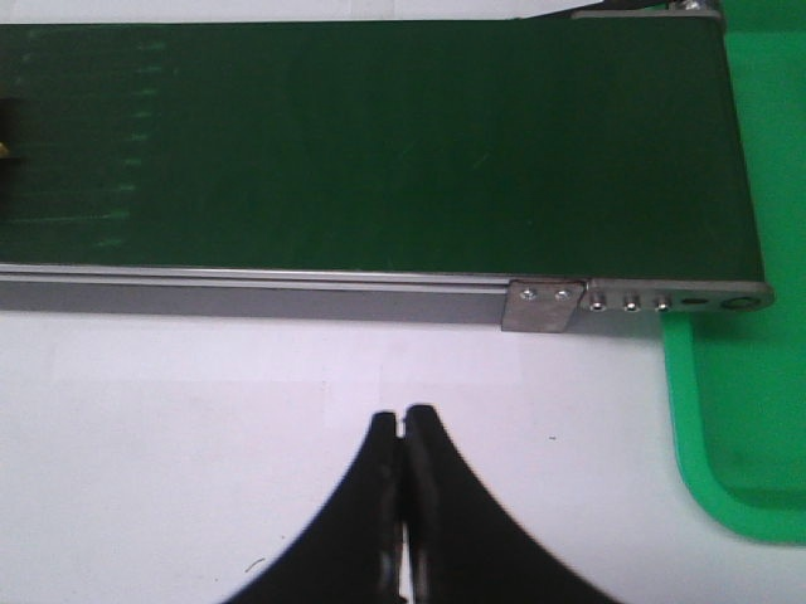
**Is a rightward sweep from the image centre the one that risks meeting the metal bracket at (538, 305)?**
yes

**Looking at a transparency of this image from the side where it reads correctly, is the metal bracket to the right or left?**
right

